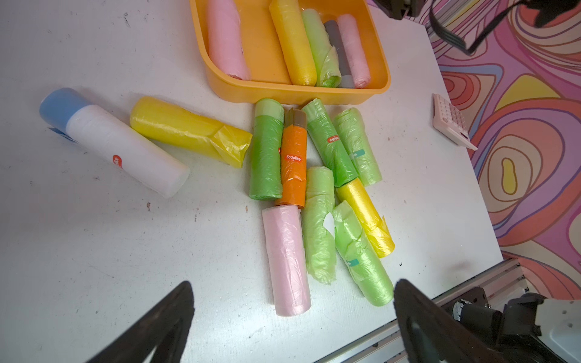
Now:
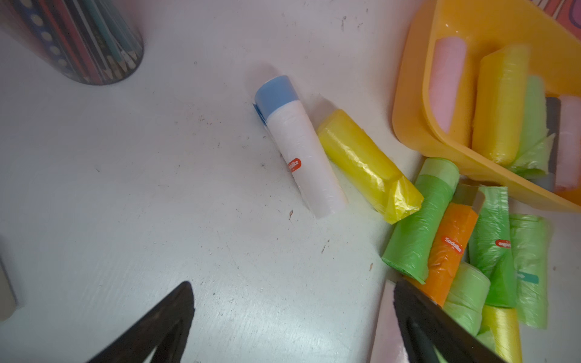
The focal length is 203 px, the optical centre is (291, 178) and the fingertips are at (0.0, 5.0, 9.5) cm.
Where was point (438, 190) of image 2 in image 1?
[266, 123]
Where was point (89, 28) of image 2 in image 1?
out of view
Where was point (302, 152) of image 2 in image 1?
[116, 147]
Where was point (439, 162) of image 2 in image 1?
[261, 103]
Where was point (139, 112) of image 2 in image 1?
out of view
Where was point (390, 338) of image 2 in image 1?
[276, 250]
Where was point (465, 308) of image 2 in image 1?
[317, 196]
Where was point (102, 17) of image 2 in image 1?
out of view
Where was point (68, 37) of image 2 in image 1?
out of view
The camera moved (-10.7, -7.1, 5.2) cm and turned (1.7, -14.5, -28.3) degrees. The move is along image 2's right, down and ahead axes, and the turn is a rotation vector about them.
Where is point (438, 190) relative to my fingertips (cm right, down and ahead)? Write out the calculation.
Same point in image 1: (266, 123)
Lens distortion: small
Corrected for the turn = (266, 123) rotated by (-1.7, 14.5, 28.3) degrees = (344, 136)
Shift in x = 344 - 438 = -94 px
Pixels from centre = 344 - 291 = 53 px
Depth = (focal length * move right - pixels from centre * move ahead) / shift = (203 * (-10.7) - 53 * 5.2) / (-94) = (-2172.1 - 275.6) / (-94) = -2447.7 / (-94) = 26.0 cm
Right of the camera ≈ 18.9 cm
Down from the camera ≈ 1.4 cm
Offset = (right, down, depth) - fingertips = (18.9, 1.4, 26.0) - (0.0, 5.0, 9.5) = (18.9, -3.6, 16.5) cm
Between the fingers? no
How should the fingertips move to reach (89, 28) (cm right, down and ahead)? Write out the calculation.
Same point in image 1: out of view, so can't triangulate
Depth by eye ≈ 15.6 cm
Right of the camera ≈ -15.6 cm
Down from the camera ≈ -10.8 cm
Offset = (right, down, depth) - fingertips = (-15.6, -10.8, 15.6) - (0.0, 5.0, 9.5) = (-15.6, -15.8, 6.1) cm
Between the fingers? no
